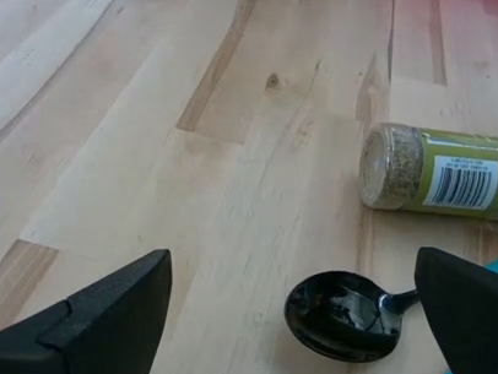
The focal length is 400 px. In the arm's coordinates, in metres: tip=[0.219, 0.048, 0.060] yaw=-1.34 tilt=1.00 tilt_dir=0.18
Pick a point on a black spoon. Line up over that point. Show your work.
Black spoon: at (344, 318)
Going straight down, the gripper lands at: (266, 347)
Offset right in the picture ≈ 0.028 m
Offset up in the picture ≈ 0.005 m
Picture right, in the arm's axes = (cos(yaw), sin(yaw)) = (cos(-1.34), sin(-1.34)) = (0.229, -0.973)
Picture up, in the arm's axes = (-sin(yaw), cos(yaw)) = (0.973, 0.229)
Move = offset right × picture right + offset up × picture up = 0.028 × (0.229, -0.973) + 0.005 × (0.973, 0.229) = (0.011, -0.026) m
Goal = tip + move = (0.219, 0.048) + (0.011, -0.026) = (0.230, 0.022) m
Length of the move = √(0.011² + (-0.026)²) = 0.028 m
Lined up already (within 0.02 m)? 0.028 ≥ 0.02, so no
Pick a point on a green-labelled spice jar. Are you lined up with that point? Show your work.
Green-labelled spice jar: at (464, 173)
Going straight down, the gripper lands at: (266, 347)
Offset right in the picture ≈ 0.092 m
Offset up in the picture ≈ 0.074 m
Picture right, in the arm's axes = (cos(yaw), sin(yaw)) = (cos(-1.34), sin(-1.34)) = (0.229, -0.973)
Picture up, in the arm's axes = (-sin(yaw), cos(yaw)) = (0.973, 0.229)
Move = offset right × picture right + offset up × picture up = 0.092 × (0.229, -0.973) + 0.074 × (0.973, 0.229) = (0.093, -0.073) m
Goal = tip + move = (0.219, 0.048) + (0.093, -0.073) = (0.312, -0.025) m
Length of the move = √(0.093² + (-0.073)²) = 0.118 m
Lined up (within 0.02 m)? 0.118 ≥ 0.02, so no
